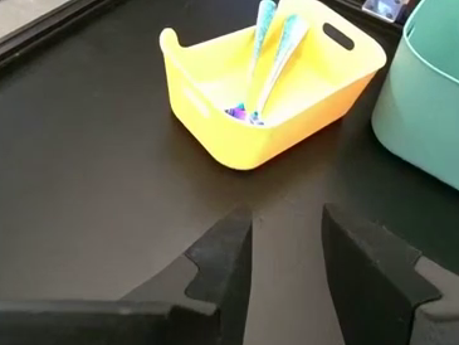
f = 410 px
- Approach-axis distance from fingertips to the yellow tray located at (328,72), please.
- ~366mm
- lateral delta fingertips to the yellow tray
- 80mm to the right
